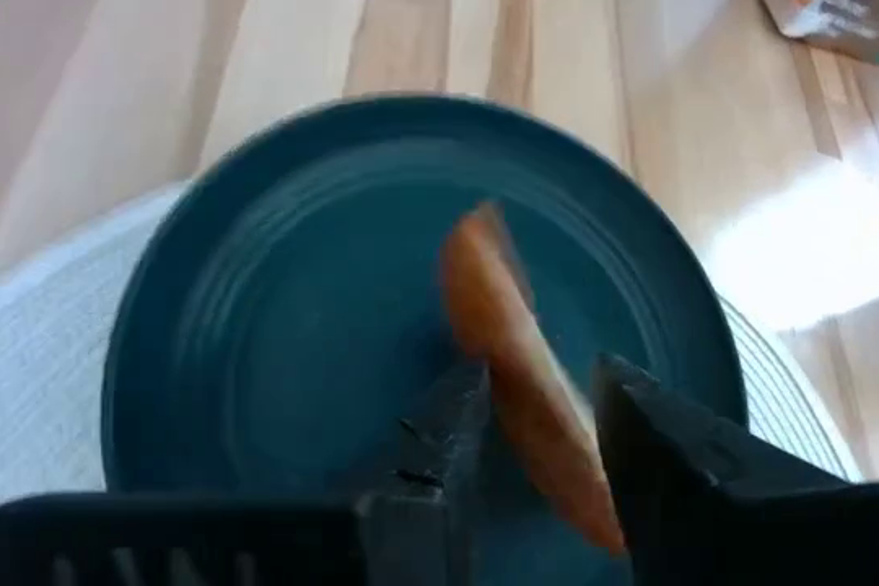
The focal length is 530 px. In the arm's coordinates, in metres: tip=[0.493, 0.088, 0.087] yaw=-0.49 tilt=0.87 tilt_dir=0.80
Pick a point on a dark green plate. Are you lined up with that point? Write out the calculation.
Dark green plate: pixel (293, 326)
Spot straight below the gripper: (549, 393)
Error right in the picture ≈ -0.059 m
Error up in the picture ≈ 0.031 m
Picture right, in the arm's axes = (cos(yaw), sin(yaw)) = (cos(-0.49), sin(-0.49)) = (0.882, -0.471)
Picture up, in the arm's axes = (-sin(yaw), cos(yaw)) = (0.471, 0.882)
Move = error right × picture right + error up × picture up = -0.059 × (0.882, -0.471) + 0.031 × (0.471, 0.882) = (-0.037, 0.055) m
New position = tip + move = (0.493, 0.088) + (-0.037, 0.055) = (0.456, 0.143) m
Distance to move = √((-0.037)² + 0.055²) = 0.066 m
Lined up (within 0.02 m)? 0.066 ≥ 0.02, so no
